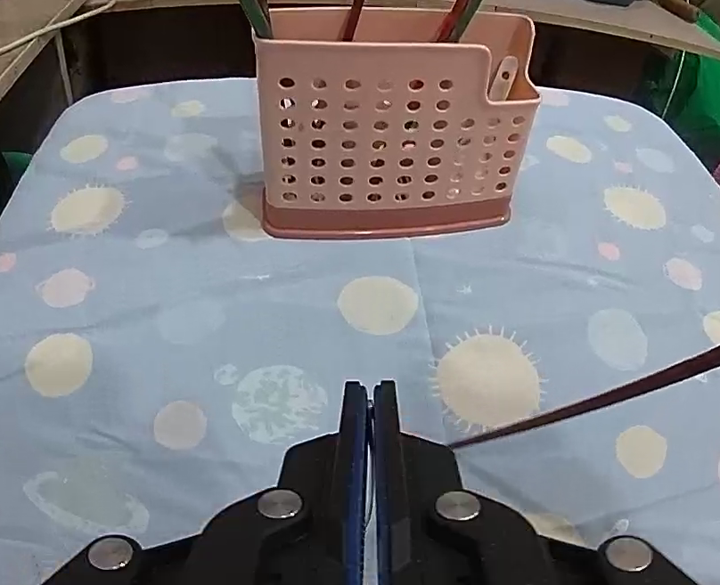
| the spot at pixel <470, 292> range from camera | 35.7cm |
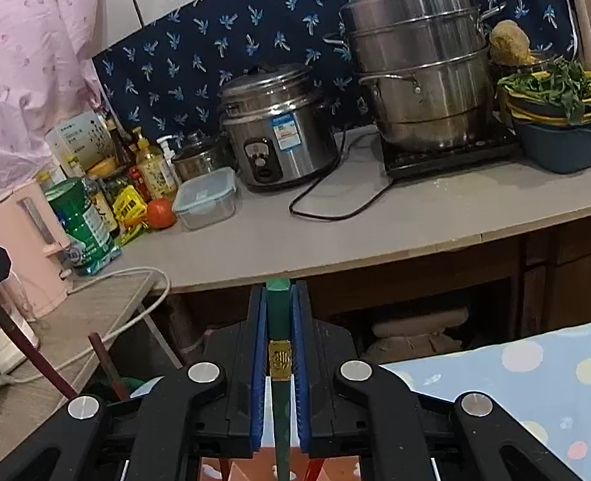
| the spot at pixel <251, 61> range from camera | 101.1cm |
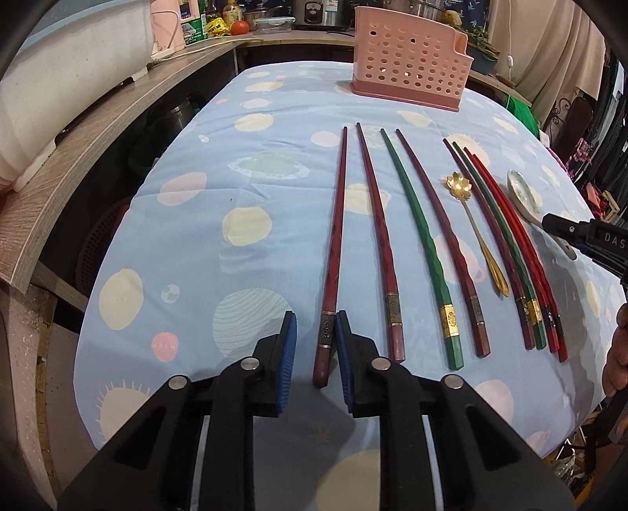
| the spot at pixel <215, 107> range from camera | 27.6cm |
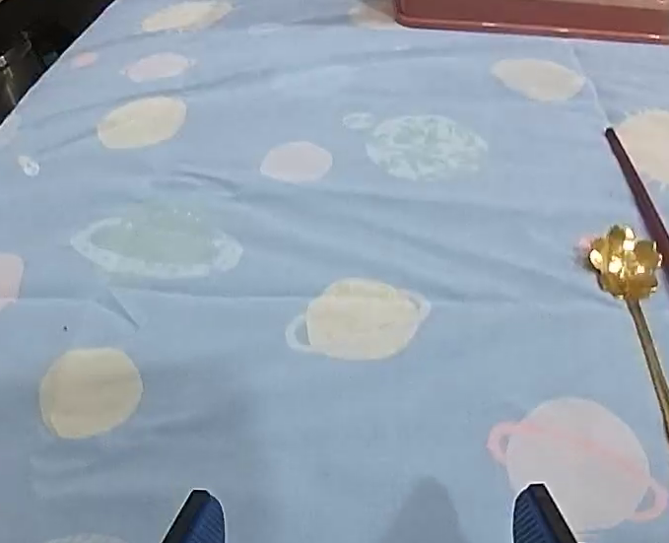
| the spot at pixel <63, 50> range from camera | 64.4cm |
